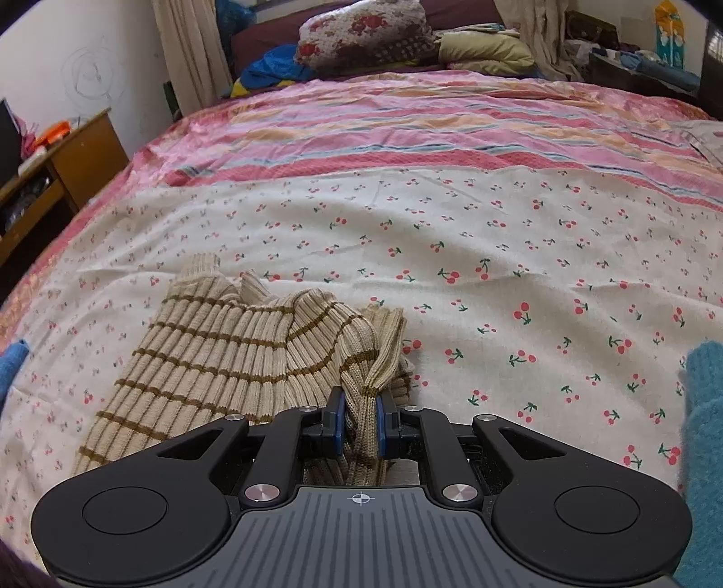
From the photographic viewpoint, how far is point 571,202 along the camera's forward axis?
0.294 metres

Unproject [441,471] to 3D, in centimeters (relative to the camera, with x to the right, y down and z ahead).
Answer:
(1.6, 3.3, 6.3)

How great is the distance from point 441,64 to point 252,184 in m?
1.151

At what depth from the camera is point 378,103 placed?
1.849 feet

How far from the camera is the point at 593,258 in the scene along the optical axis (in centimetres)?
24.3

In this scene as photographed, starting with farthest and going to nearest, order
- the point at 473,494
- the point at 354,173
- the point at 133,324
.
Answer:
the point at 354,173, the point at 133,324, the point at 473,494

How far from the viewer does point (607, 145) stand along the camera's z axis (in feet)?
1.194

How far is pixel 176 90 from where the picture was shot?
5.009 feet

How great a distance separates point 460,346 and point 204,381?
158 mm

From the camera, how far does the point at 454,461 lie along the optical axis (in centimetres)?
6.6

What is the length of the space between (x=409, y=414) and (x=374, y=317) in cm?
8.2

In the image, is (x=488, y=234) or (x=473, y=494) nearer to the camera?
(x=473, y=494)

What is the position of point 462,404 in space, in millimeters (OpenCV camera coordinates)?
(60, 55, 190)

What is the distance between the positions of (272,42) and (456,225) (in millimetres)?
1923

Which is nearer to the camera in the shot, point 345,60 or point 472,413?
point 472,413

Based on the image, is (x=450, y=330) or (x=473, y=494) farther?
(x=450, y=330)

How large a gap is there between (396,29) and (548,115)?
97.8cm

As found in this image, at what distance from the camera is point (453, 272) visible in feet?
0.847

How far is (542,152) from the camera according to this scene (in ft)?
1.190

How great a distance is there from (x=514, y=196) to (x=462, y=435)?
311 mm

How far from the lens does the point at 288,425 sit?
8.5 centimetres

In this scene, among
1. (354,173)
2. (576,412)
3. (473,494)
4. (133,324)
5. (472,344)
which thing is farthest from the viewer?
(354,173)

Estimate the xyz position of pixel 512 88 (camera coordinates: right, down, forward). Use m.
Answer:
(0.316, -0.470, 0.542)
